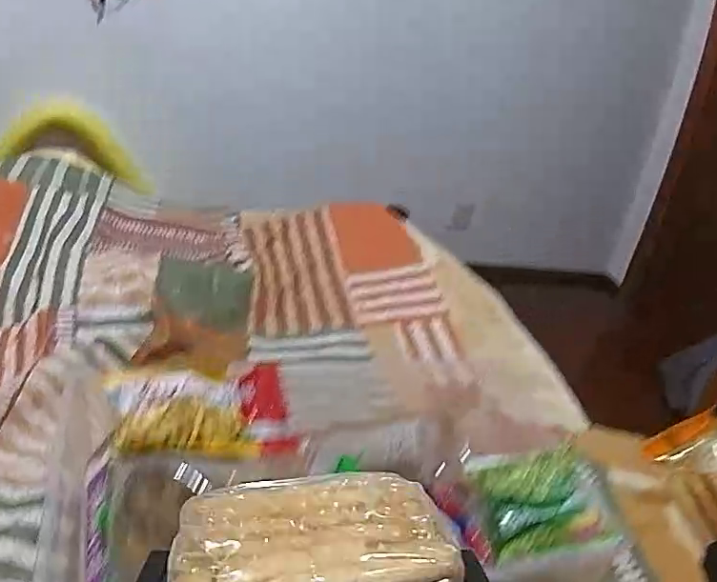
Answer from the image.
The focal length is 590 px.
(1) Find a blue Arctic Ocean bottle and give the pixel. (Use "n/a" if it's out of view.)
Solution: n/a
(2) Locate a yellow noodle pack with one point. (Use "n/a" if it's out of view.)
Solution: (183,423)
